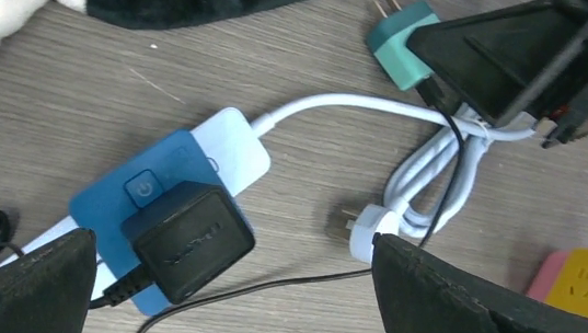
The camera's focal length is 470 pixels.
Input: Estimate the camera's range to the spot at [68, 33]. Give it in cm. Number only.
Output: 25.2
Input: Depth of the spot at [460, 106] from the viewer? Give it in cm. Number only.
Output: 33.8
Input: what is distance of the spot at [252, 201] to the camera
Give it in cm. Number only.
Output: 29.6
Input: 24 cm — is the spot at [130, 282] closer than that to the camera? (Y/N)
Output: Y
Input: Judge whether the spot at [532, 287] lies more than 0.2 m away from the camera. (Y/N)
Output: Y
